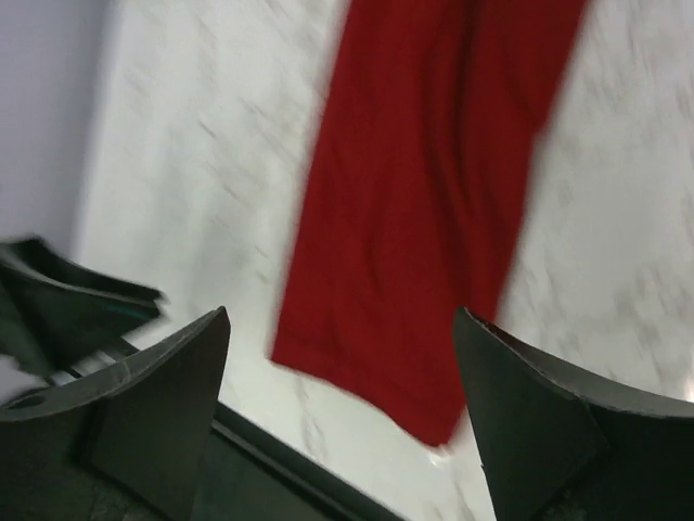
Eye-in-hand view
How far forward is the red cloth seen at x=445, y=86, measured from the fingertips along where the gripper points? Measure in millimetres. 218 mm
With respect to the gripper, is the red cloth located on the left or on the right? right
